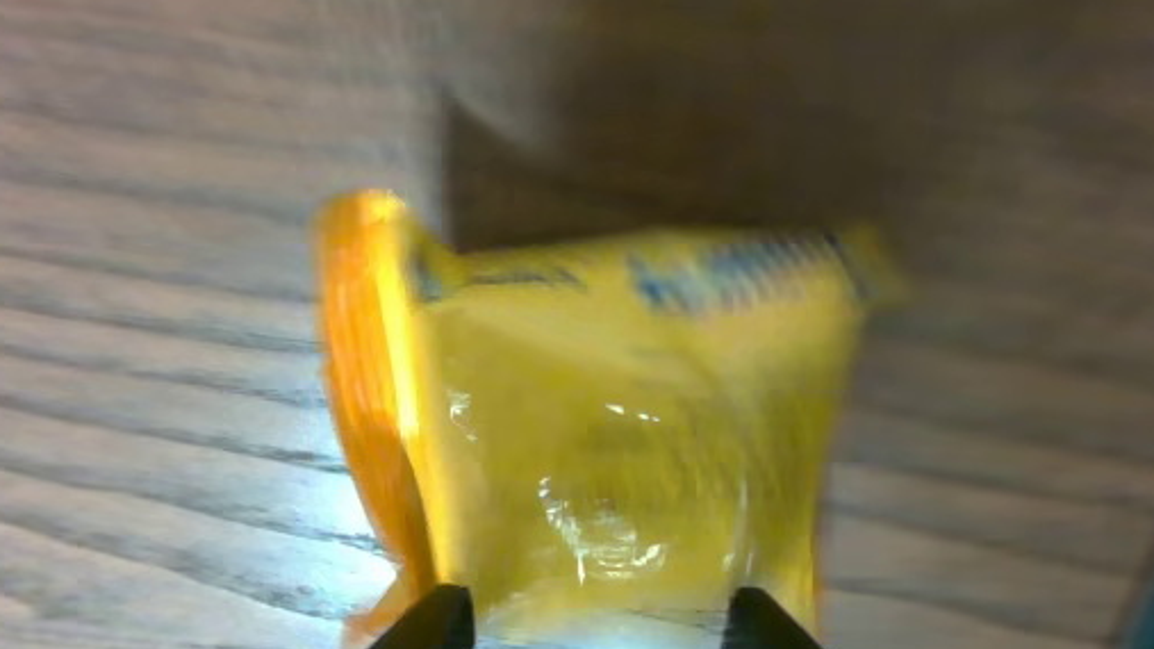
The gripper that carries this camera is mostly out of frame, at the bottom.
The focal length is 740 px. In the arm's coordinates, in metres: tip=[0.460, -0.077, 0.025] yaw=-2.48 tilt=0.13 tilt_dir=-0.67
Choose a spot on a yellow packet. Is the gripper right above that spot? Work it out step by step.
Yellow packet: at (583, 385)
Spot straight below the gripper: (591, 529)
Gap right in the picture ≈ -0.001 m
Gap up in the picture ≈ 0.023 m
Picture right, in the arm's axes = (cos(yaw), sin(yaw)) = (cos(-2.48), sin(-2.48)) = (-0.789, -0.614)
Picture up, in the arm's axes = (-sin(yaw), cos(yaw)) = (0.614, -0.789)
Move = gap right × picture right + gap up × picture up = -0.001 × (-0.789, -0.614) + 0.023 × (0.614, -0.789) = (0.015, -0.018) m
New position = tip + move = (0.460, -0.077) + (0.015, -0.018) = (0.475, -0.095) m
Distance to move = √(0.015² + (-0.018)²) = 0.023 m
Lined up (within 0.02 m)? 0.023 ≥ 0.02, so no
